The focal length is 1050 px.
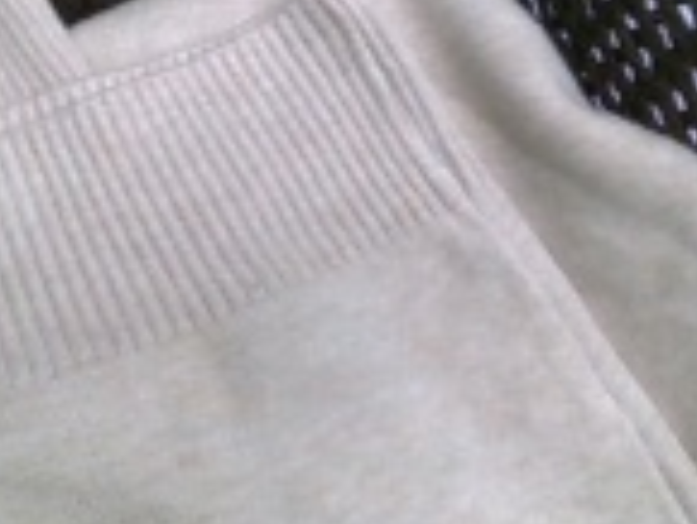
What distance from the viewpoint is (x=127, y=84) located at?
0.240m

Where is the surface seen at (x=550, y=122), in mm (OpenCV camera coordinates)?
(46, -32, 243)

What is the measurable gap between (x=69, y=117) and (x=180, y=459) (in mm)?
83

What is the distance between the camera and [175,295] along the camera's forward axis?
0.723 ft

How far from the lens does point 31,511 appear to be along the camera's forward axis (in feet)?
0.649

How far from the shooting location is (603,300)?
24.7cm

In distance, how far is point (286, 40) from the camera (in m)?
0.246

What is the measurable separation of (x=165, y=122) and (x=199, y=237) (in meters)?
0.030

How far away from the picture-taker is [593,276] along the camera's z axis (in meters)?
0.247

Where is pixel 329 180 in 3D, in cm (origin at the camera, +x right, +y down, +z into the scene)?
(-0.5, -1.9, 23.9)

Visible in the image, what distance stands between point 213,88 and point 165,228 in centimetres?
3.7

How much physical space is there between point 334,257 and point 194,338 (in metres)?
0.037

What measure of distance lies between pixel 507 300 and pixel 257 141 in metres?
0.067

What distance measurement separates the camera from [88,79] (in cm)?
24.0

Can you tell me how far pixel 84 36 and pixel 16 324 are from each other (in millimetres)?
78

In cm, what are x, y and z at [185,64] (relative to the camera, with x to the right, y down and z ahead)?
(-3.9, -4.7, 24.3)

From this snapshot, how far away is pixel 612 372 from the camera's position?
24.2 centimetres

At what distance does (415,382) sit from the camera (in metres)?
0.229
